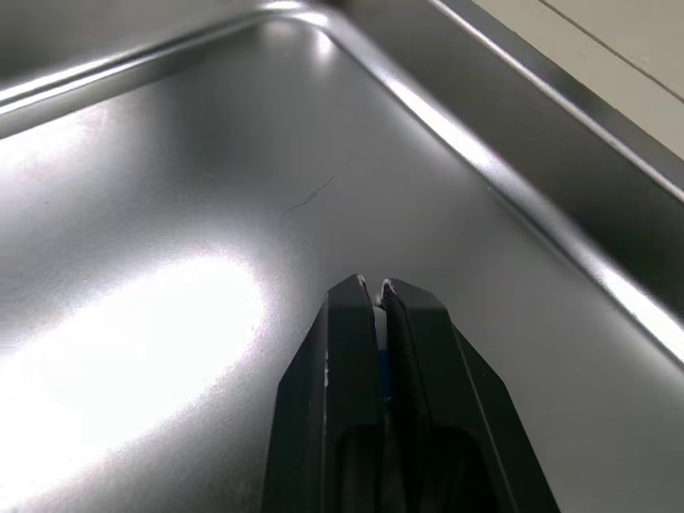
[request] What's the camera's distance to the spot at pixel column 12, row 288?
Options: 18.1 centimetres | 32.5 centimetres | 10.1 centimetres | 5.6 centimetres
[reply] 10.1 centimetres
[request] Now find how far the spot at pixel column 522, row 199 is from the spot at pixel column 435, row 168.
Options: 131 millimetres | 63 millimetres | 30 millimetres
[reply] 30 millimetres
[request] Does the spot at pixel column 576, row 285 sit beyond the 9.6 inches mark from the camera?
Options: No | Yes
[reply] No
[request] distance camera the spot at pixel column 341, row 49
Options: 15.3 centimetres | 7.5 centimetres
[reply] 15.3 centimetres
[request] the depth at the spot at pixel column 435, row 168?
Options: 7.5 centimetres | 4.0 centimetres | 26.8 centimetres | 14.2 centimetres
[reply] 14.2 centimetres
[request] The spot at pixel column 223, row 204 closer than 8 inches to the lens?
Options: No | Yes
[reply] Yes
